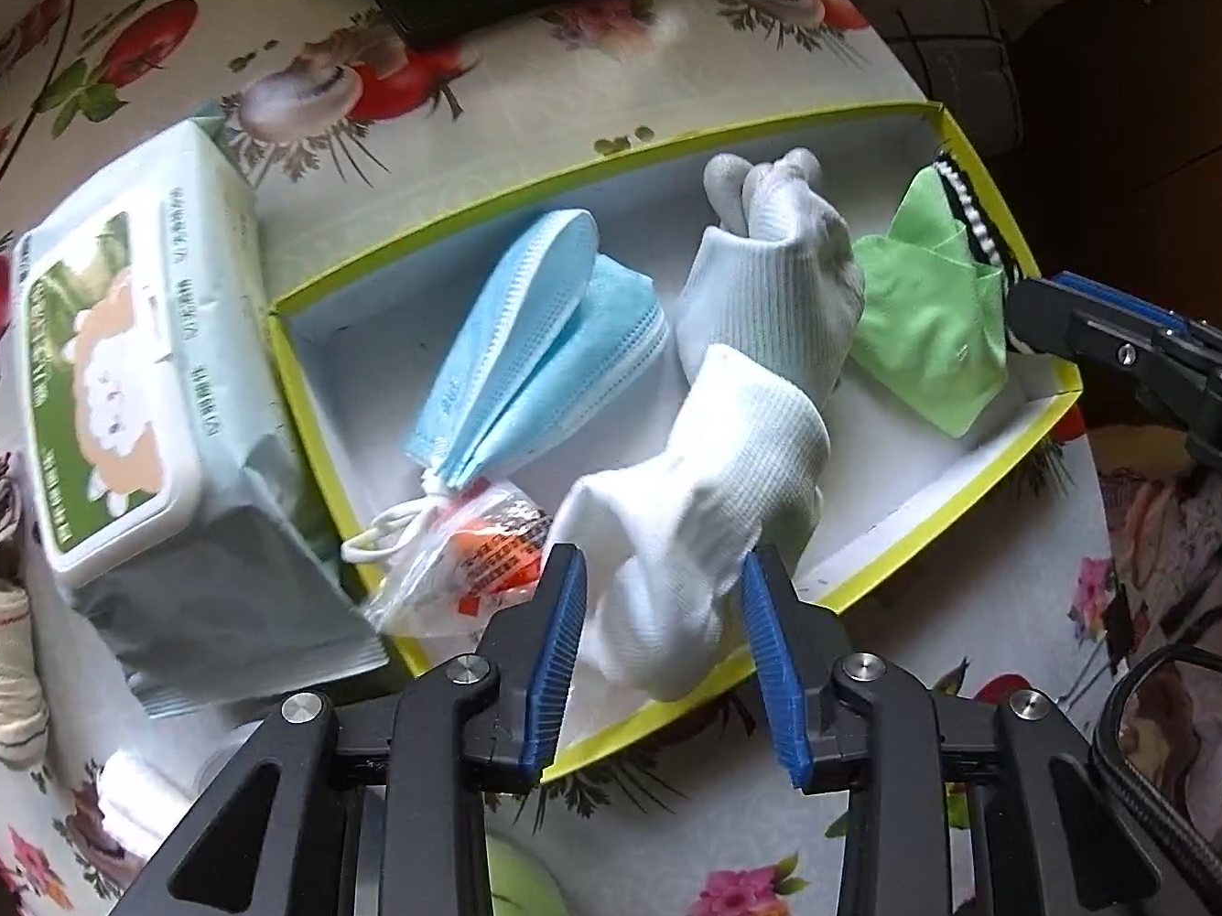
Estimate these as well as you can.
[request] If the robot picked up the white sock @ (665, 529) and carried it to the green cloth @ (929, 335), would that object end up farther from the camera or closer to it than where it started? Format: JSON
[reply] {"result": "farther"}
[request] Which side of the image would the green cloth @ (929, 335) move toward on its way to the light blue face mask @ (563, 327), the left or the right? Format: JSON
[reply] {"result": "left"}
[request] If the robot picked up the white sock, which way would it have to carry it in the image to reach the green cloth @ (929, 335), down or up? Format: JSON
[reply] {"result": "up"}
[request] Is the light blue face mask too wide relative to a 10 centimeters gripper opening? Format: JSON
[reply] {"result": false}
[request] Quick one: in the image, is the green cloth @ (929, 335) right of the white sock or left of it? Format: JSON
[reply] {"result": "right"}
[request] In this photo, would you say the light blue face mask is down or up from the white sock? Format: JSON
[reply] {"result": "up"}
